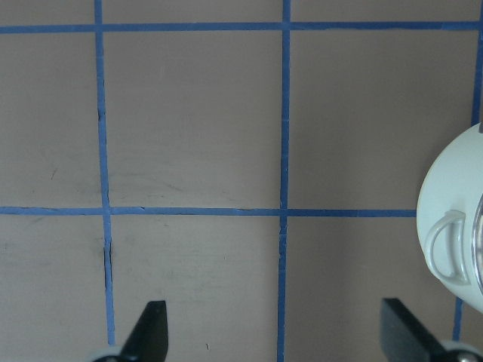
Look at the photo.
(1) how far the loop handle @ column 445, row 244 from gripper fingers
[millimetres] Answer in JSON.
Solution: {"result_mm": 272}
